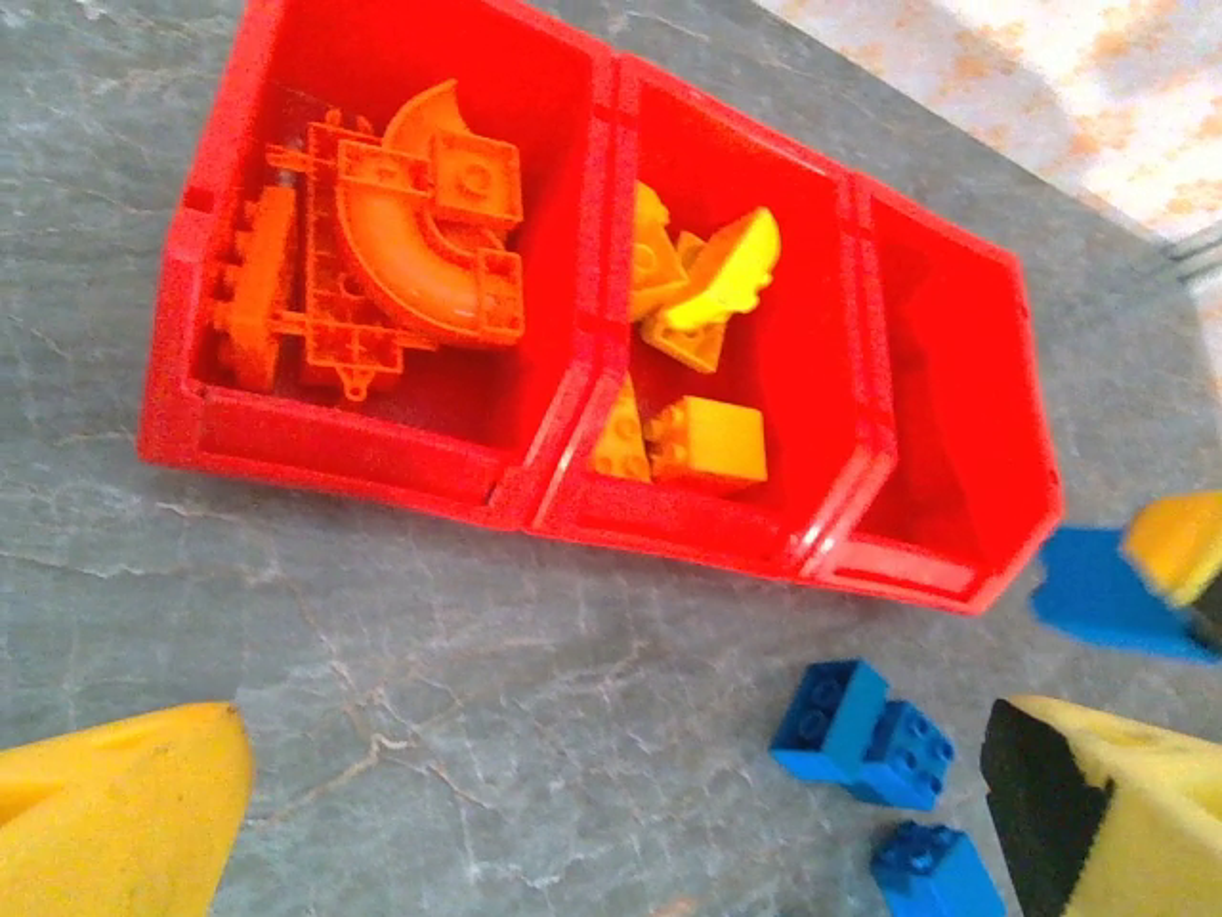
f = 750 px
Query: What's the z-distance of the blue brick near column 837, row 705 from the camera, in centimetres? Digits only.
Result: 31.3
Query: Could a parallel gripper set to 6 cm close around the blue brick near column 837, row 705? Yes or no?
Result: Yes.
